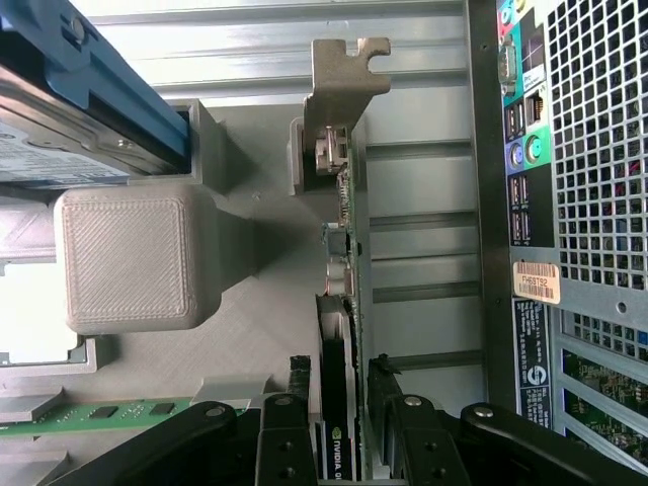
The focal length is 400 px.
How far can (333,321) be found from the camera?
14.5cm

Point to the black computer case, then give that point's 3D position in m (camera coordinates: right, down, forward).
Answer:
(598,153), at (0.100, -0.034, 0.143)

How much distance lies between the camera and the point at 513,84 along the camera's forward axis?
0.633ft

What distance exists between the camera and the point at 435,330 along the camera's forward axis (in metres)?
0.23

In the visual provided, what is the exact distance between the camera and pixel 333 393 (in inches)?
5.51

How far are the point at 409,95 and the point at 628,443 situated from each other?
0.631ft

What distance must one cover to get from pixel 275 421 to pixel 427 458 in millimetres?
35

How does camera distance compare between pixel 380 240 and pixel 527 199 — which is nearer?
pixel 527 199

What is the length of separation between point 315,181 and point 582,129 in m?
0.12

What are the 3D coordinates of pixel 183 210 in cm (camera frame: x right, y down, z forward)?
(-2.7, -0.7, 7.6)

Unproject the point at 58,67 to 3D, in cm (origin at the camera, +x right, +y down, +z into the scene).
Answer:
(-5.7, -3.9, 8.5)

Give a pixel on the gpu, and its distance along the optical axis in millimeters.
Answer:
(344,253), 147 millimeters

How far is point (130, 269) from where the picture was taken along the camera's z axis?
7.5 cm

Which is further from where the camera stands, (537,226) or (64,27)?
(537,226)

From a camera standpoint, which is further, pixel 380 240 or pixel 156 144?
pixel 380 240

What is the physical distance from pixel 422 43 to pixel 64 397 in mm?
276

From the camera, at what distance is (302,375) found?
0.13m

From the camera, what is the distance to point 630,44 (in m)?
0.13

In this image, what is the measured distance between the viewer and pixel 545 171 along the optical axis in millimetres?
175
